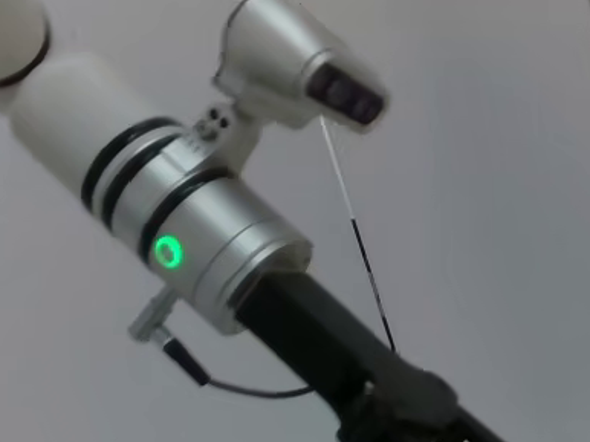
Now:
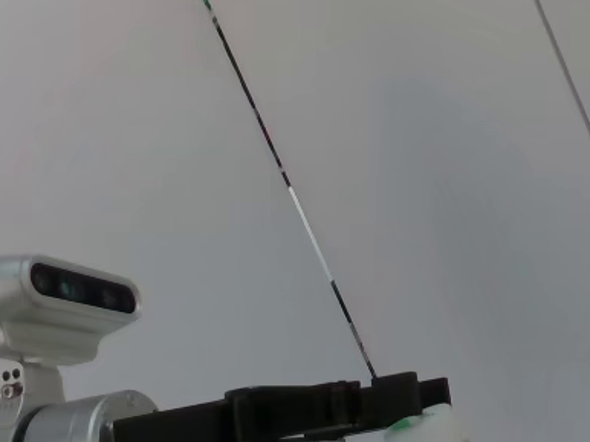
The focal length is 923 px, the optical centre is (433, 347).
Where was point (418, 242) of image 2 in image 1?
[445, 204]
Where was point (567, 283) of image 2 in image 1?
[584, 265]
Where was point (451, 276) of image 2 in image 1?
[474, 241]
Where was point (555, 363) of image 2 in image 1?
[562, 336]
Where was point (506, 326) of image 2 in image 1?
[520, 296]
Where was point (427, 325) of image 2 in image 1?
[443, 283]
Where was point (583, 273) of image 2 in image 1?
out of view
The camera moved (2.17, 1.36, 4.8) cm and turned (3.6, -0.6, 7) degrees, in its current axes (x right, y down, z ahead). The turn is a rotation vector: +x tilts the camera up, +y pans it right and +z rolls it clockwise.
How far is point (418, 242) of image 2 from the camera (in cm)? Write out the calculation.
Match in image 1: (445, 204)
Lens distortion: small
With the camera's turn undone = (445, 204) rotated by (-3.6, 0.6, -7) degrees = (441, 262)
Shift in x = 441 - 418 = 23 px
Pixels from centre = 441 - 433 = 8 px
Depth = (focal length * move right - pixels from centre * move ahead) / shift = (923 * 2.17 - 8 * 4.8) / 23 = (2002.91 - 38.4) / 23 = 1964.51 / 23 = 85.4 cm
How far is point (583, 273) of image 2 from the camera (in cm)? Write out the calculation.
Match in image 1: out of view, so can't triangulate
Depth: about 70.1 cm
